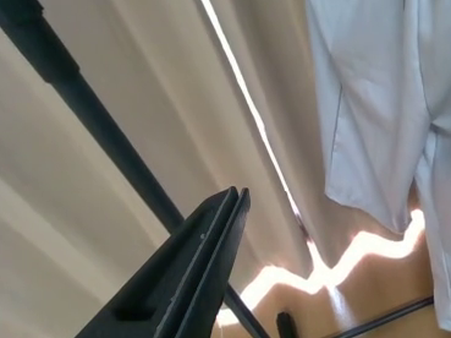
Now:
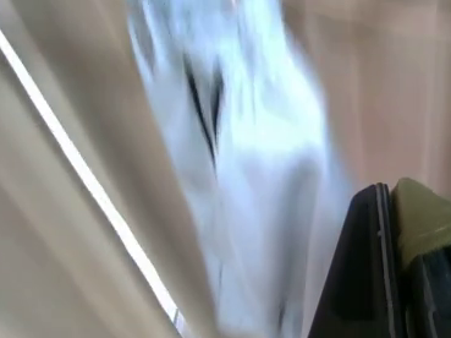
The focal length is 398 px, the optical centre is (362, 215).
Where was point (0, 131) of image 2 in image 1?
out of view
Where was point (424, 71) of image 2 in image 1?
out of view
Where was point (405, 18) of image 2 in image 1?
out of view
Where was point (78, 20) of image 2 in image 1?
out of view
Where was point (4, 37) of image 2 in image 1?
out of view
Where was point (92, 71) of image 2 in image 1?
out of view
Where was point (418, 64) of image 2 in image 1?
out of view
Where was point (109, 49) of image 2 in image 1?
out of view
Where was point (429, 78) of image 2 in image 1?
out of view
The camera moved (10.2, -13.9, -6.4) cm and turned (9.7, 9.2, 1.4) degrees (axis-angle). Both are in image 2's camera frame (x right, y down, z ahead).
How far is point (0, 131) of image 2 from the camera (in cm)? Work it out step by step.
Match in image 1: out of view, so can't triangulate
Depth: about 44.0 cm
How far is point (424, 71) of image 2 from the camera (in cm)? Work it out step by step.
Match in image 1: out of view, so can't triangulate
Depth: about 65.9 cm
